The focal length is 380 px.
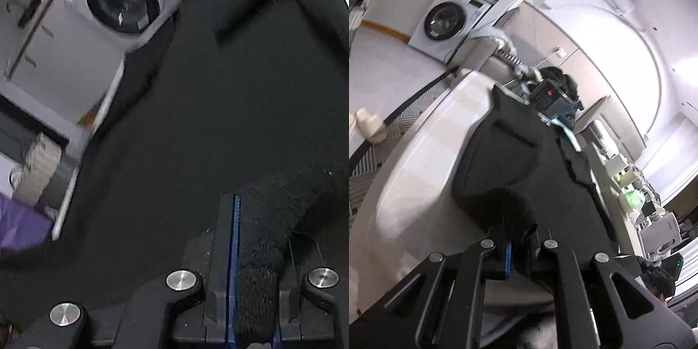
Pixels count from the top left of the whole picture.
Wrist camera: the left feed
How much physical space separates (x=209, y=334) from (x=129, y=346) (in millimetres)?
18

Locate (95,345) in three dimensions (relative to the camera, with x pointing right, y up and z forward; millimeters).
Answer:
(-18, -38, 75)

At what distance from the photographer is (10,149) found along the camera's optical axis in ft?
11.622

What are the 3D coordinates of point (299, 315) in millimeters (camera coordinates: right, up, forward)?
(27, -33, 78)

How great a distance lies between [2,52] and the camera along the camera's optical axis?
3.606 metres

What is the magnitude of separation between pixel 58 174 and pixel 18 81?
2015 millimetres

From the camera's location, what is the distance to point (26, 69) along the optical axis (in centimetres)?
336.9

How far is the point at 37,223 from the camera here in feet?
6.272

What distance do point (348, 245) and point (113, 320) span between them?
0.137 m

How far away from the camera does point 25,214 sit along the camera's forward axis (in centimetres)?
188.5

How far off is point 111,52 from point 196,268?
3.091 meters

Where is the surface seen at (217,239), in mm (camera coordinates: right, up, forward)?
(11, -18, 103)

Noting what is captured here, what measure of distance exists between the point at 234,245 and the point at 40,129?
3.952 m

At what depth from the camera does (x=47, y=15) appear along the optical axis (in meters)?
2.772

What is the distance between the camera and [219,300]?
8.3cm

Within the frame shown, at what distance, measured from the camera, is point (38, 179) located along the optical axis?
6.508ft

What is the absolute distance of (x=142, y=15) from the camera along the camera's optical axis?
2.429 metres

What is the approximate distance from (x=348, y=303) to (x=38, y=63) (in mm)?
3615
